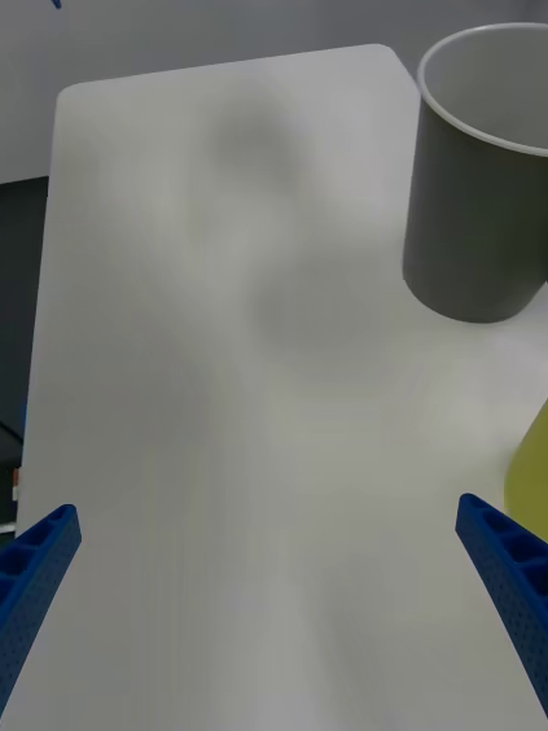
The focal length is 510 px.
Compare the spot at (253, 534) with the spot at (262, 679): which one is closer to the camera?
The spot at (262, 679).
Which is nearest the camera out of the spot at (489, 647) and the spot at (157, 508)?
The spot at (489, 647).
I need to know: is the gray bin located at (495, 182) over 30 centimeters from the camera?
Yes.
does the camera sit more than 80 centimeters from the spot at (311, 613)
No.
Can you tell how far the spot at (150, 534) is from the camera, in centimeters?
45.4 centimeters.
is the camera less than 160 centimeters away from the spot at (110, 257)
Yes.
